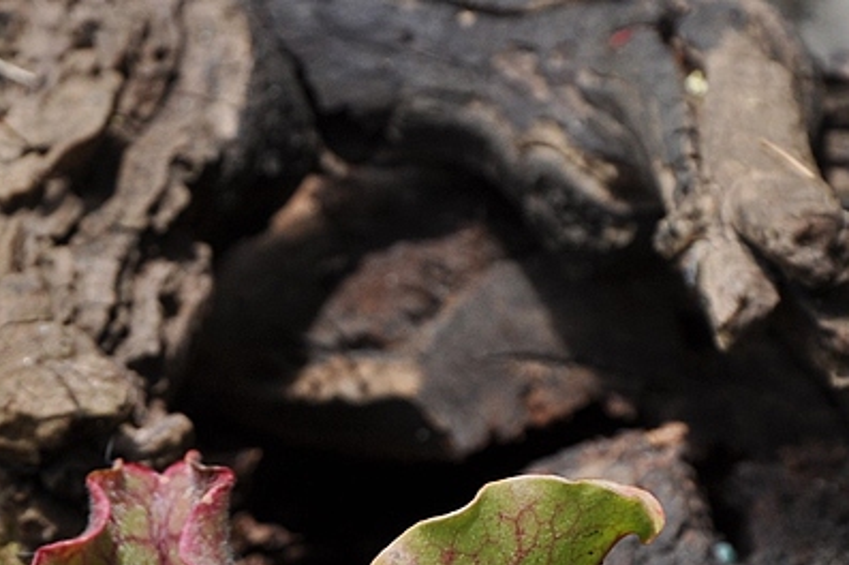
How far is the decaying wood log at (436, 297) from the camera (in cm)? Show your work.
Edge pixels: (221, 262), (641, 395)
Physical span: about 10.1 cm
Span in the image = sqrt((641 - 221)^2 + (395 - 262)^2) = 441 px
Focal length: about 7400 px
Distance from the camera = focal length * physical span / span in the image = 7400 * 10.1 / 441 = 169.5 cm
